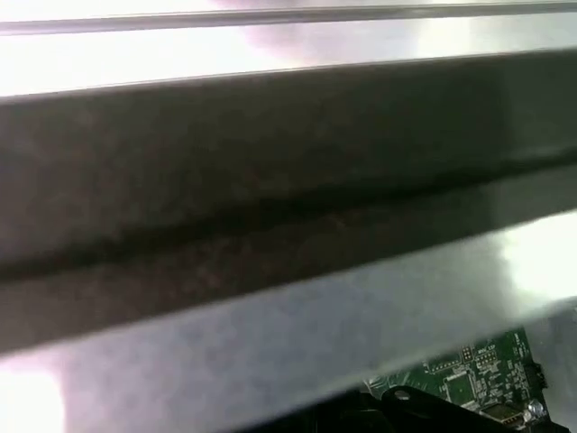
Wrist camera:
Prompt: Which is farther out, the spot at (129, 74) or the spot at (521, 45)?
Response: the spot at (521, 45)

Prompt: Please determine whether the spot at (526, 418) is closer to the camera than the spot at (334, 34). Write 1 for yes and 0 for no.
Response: 1

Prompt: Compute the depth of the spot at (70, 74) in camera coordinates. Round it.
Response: approx. 18 centimetres

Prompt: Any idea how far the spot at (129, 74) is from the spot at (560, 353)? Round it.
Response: approx. 30 centimetres

